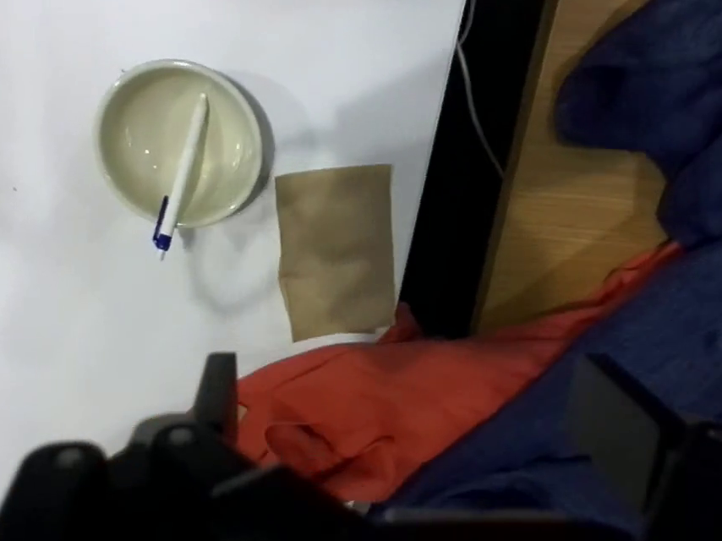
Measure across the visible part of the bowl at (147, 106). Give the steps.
Physical span: about 13.4 cm
Opposite edges: (97, 143), (261, 143)
Span in pixels = 261 - 97 = 164 px
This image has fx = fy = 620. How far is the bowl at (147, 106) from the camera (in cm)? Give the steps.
Depth = focal length * physical span / span in pixels = 620 * 13.4 / 164 = 50.7 cm
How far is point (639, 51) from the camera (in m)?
0.509
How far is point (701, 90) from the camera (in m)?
0.513
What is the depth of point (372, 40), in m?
0.515
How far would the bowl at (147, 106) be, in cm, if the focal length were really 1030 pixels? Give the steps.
Depth = focal length * physical span / span in pixels = 1030 * 13.4 / 164 = 84.2 cm
